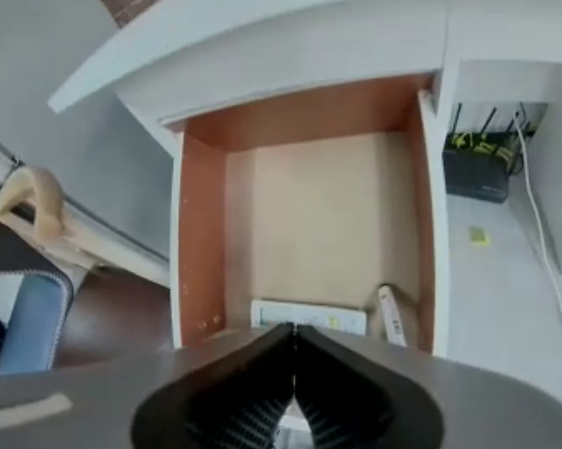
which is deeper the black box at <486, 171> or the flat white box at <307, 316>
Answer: black box
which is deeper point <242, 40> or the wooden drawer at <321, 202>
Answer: wooden drawer at <321, 202>
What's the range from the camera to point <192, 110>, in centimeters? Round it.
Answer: 23
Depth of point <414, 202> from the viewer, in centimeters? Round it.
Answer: 28
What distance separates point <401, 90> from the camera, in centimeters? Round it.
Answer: 19
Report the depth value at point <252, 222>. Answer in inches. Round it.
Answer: 14
